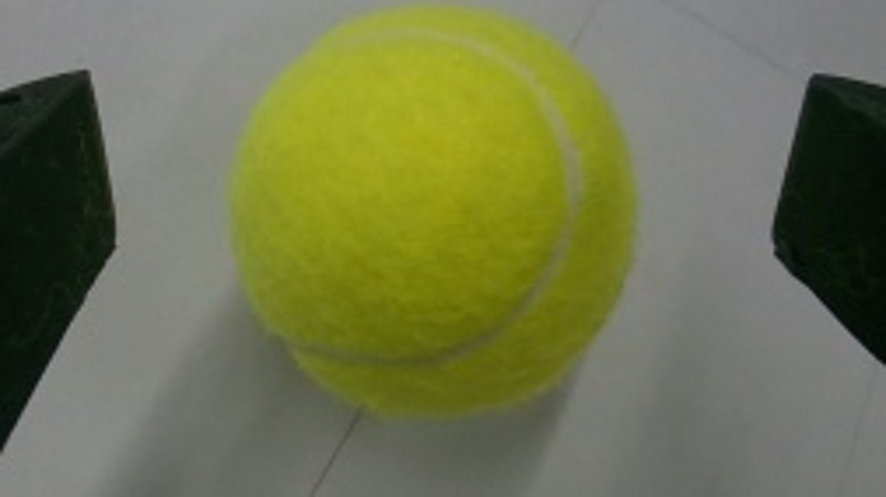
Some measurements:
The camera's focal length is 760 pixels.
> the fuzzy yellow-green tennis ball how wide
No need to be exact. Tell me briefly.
Approximately 6 cm.
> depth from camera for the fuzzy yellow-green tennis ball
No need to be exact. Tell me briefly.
The camera is 10 cm from the fuzzy yellow-green tennis ball.
